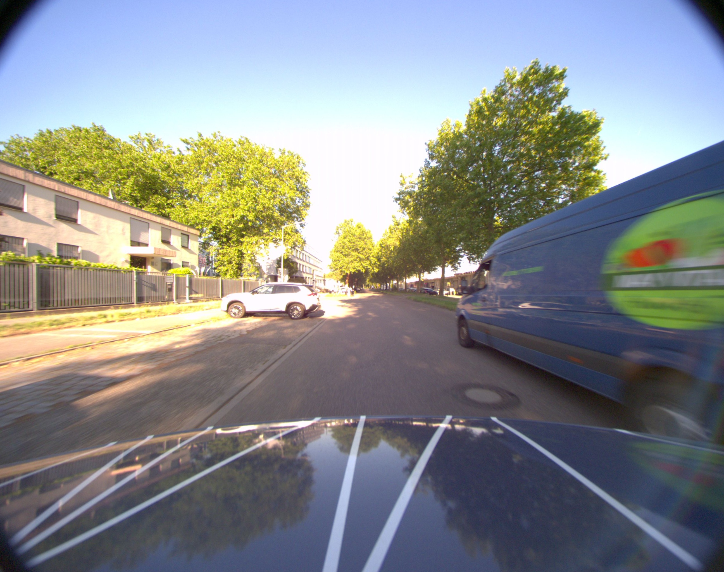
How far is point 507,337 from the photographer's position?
13.6ft

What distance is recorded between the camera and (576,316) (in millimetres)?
2874

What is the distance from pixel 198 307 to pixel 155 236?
10930 millimetres

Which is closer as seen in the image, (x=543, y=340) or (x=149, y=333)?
(x=543, y=340)

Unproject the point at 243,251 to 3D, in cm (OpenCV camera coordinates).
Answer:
(-1271, -393, 2703)

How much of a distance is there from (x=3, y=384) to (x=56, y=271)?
9.99 meters

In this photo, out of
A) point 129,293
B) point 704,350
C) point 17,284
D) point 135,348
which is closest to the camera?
point 704,350

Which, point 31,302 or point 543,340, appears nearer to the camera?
point 543,340

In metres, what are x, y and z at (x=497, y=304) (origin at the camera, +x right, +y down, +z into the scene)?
(2.47, 0.28, 4.71)

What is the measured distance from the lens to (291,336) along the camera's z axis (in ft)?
27.9

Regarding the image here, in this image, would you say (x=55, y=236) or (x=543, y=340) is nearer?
(x=543, y=340)

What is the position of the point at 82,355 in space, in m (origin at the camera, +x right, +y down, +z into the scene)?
(-6.30, 1.49, 5.69)

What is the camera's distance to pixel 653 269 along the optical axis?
7.15ft

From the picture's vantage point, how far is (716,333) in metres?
1.75

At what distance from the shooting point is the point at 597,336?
2585 mm

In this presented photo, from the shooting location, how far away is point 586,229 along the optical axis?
2.99 m

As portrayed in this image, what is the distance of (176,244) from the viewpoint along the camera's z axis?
78.3 ft

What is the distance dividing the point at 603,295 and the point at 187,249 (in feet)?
99.7

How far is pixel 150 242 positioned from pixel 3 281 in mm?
13296

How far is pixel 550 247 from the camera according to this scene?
3.51 meters

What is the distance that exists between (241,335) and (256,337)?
2.24 feet

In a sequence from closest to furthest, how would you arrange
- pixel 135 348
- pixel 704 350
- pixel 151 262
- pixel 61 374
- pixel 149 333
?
1. pixel 704 350
2. pixel 61 374
3. pixel 135 348
4. pixel 149 333
5. pixel 151 262

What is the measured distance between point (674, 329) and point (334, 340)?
7028 mm
